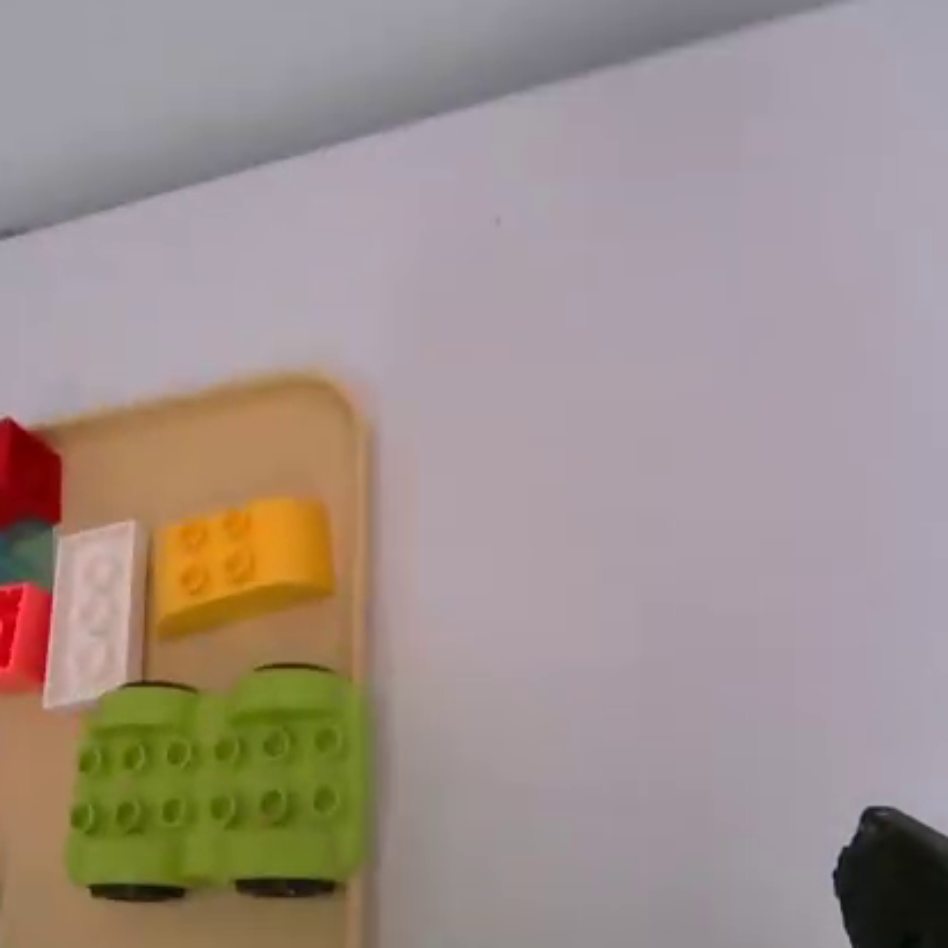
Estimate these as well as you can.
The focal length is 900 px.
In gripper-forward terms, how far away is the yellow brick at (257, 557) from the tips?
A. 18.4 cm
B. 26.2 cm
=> A.
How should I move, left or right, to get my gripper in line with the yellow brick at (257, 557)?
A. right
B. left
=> B.
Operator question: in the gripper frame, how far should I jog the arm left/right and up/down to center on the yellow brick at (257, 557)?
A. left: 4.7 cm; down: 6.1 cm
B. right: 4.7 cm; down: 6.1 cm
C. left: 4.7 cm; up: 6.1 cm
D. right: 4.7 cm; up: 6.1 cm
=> A.
